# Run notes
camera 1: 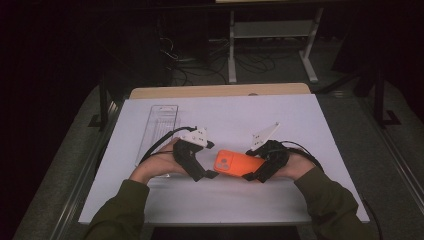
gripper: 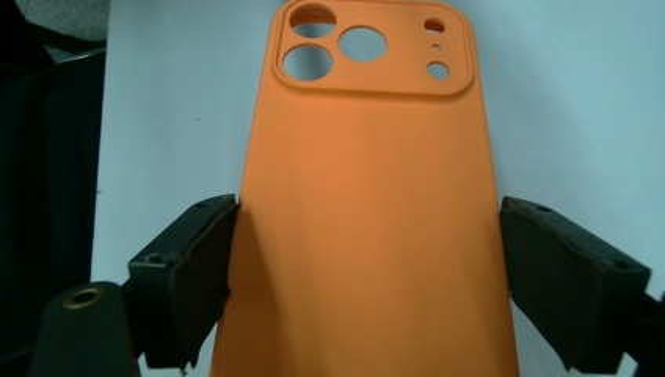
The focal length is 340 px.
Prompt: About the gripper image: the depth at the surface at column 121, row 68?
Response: about 0.223 m

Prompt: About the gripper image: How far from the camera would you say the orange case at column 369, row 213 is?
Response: about 0.084 m

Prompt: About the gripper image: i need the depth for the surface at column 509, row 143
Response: about 0.187 m

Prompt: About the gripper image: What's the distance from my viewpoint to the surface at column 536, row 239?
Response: about 0.068 m

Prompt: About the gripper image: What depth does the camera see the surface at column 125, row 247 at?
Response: about 0.172 m

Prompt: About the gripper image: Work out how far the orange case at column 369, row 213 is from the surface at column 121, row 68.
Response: about 0.221 m

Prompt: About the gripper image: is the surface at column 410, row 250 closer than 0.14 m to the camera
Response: yes

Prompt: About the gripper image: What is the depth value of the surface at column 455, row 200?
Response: about 0.086 m

